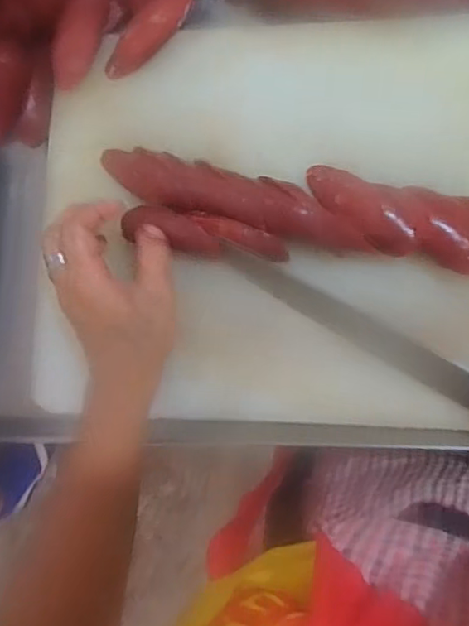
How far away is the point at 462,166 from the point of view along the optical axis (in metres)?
0.356

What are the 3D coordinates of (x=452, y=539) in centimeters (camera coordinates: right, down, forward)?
(11.7, 11.9, 29.6)

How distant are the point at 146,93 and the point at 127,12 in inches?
2.96

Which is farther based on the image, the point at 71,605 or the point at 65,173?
the point at 65,173

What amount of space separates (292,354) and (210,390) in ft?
0.205

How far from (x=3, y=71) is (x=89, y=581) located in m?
0.374

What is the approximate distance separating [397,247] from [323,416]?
0.436 ft

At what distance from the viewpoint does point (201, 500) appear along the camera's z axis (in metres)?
1.328

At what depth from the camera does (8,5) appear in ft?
1.367

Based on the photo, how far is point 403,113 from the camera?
1.218 feet

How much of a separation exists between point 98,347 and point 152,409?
0.064 metres

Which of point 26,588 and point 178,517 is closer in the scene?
point 26,588

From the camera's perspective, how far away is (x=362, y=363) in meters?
0.394

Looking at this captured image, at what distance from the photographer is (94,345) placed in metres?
0.365

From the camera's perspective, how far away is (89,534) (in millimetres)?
372

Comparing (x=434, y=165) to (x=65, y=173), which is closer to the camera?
(x=434, y=165)

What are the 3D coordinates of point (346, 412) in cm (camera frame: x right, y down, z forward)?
(8.2, 6.9, 39.6)

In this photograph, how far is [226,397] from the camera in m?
0.406

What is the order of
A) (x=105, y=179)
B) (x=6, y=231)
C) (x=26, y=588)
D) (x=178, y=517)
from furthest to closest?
(x=178, y=517)
(x=6, y=231)
(x=105, y=179)
(x=26, y=588)

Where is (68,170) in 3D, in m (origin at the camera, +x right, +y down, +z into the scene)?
(-0.125, -0.111, 0.435)

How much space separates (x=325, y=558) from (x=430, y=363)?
0.160 metres

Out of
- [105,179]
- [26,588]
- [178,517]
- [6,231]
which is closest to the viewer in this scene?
[26,588]

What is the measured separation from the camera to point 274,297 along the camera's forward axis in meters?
0.399
